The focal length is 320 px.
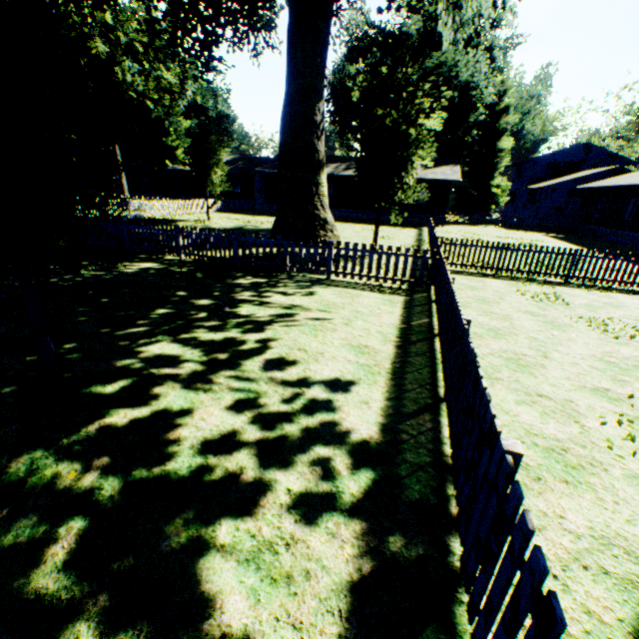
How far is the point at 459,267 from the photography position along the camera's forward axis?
530 inches

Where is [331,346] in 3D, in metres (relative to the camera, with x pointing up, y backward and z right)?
(-0.53, -6.20, 0.24)

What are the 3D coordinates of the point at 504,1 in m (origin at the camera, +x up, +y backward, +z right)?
(12.21, -12.27, 7.11)

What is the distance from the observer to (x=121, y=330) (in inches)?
250

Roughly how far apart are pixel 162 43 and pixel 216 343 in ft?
158

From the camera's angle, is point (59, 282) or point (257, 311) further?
point (59, 282)

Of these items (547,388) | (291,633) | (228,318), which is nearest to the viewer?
(291,633)

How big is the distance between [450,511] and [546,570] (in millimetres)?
1853

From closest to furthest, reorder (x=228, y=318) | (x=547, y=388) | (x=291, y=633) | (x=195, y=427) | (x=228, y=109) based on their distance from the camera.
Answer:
(x=291, y=633)
(x=195, y=427)
(x=547, y=388)
(x=228, y=318)
(x=228, y=109)

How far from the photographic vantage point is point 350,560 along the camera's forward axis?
262 centimetres

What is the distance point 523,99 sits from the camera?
141ft

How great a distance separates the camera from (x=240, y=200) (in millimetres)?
38719

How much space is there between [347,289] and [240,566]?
321 inches

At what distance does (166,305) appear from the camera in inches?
308

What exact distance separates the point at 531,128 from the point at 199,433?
104 m

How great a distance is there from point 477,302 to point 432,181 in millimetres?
26834

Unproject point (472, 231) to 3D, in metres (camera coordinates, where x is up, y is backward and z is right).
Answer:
(8.51, -30.77, 14.76)

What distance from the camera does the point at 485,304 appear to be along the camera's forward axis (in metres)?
9.31

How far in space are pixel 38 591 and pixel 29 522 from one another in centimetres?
69

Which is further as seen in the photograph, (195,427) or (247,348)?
(247,348)

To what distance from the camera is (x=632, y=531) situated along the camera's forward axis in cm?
299

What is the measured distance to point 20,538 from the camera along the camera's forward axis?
264cm

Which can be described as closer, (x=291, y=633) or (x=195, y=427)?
(x=291, y=633)
